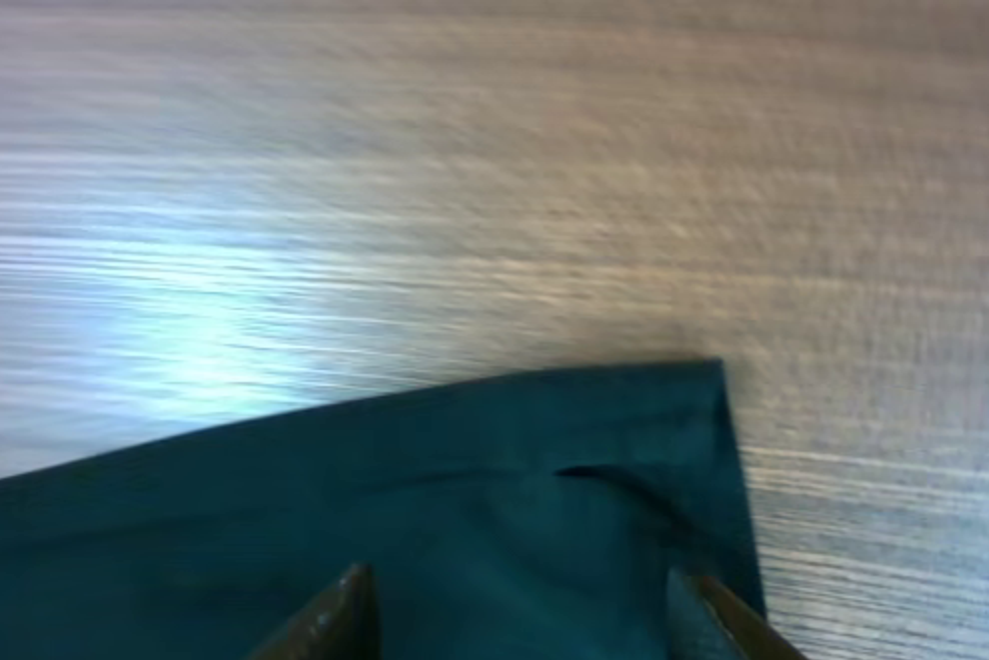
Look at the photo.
1. Ignoring left-right and up-down, how far ahead of the fingers along the gripper's axis is the cloth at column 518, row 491?
A) 0.033m B) 0.022m C) 0.071m D) 0.048m
C
2. what's the side-to-side gap from the fingers to the cloth
left by 0.005m
